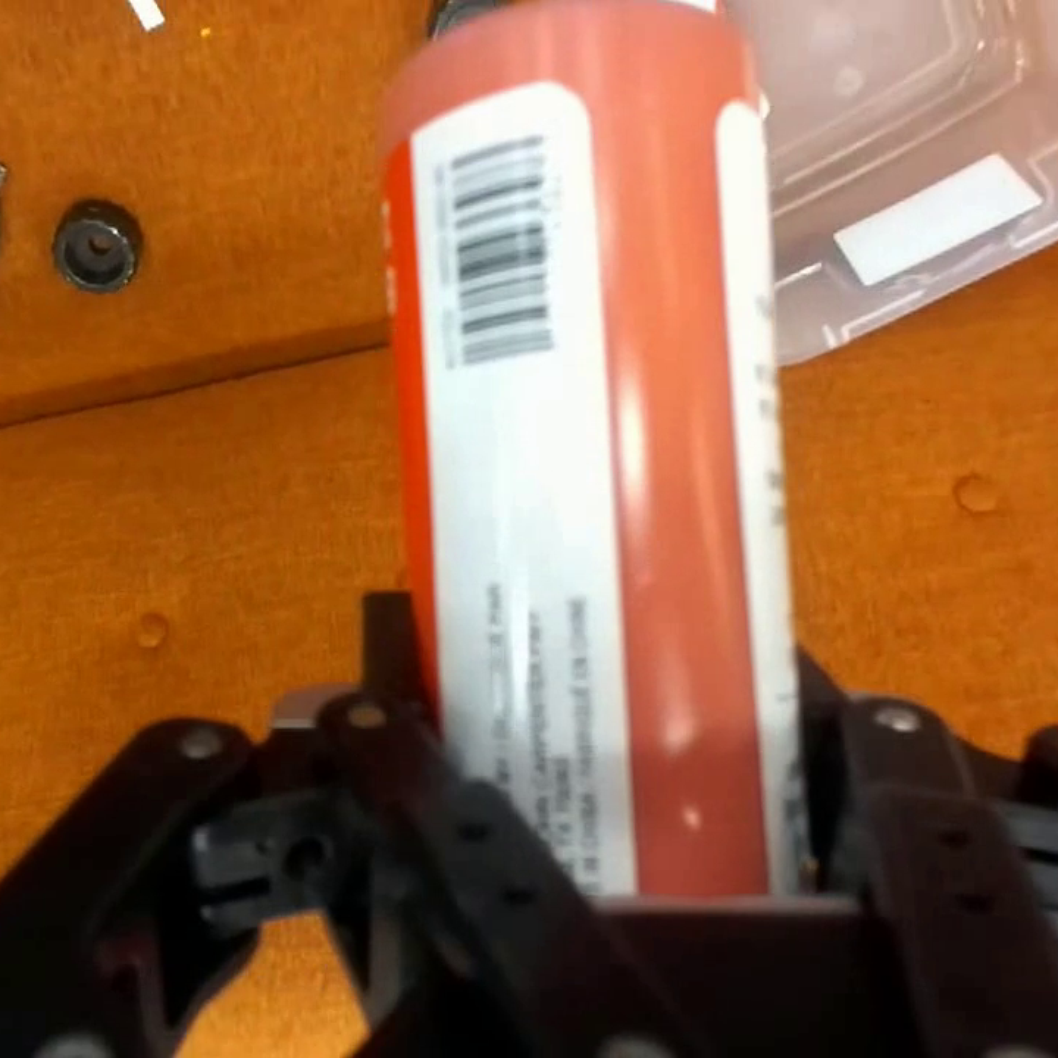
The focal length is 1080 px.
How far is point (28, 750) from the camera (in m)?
0.706
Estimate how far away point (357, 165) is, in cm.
76.0
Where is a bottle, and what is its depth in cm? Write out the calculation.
Location: (520, 484)
Endpoints: (404, 461), (780, 441)
Span in pixels = √((780 - 404)² + (461 - 441)²) = 377 px
Physical span ≈ 4.5 cm
Distance from the camera = focal length × physical span / span in pixels = 1080 × 4.5 / 377 = 12.9 cm
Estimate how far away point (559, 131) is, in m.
0.123
